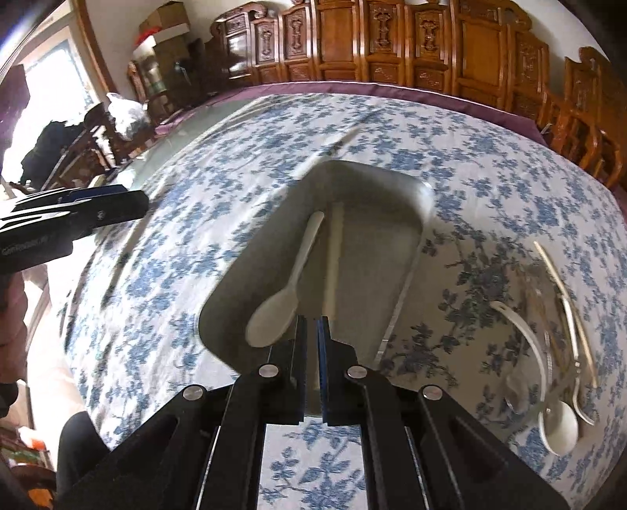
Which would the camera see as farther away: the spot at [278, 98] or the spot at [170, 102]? The spot at [170, 102] is more distant.
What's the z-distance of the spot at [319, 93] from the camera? 52.4 cm.
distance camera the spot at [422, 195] Depth: 19.9 cm.
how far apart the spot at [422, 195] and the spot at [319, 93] I get 51.3 cm.
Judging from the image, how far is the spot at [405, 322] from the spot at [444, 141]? About 33.0 cm apart.
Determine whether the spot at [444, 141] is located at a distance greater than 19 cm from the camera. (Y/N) Y.
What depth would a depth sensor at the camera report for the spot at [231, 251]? Its depth is about 25.8 cm.
